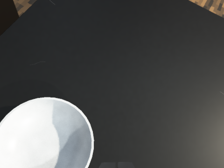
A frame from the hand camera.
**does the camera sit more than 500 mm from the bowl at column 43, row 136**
no

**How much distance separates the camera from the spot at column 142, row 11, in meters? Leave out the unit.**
0.430

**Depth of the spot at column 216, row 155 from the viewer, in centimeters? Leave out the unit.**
32.9

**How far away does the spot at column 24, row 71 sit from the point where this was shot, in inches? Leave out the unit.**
13.5

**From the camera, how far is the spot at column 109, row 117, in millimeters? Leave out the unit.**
331

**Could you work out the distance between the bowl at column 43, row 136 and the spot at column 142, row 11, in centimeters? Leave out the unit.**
29.7

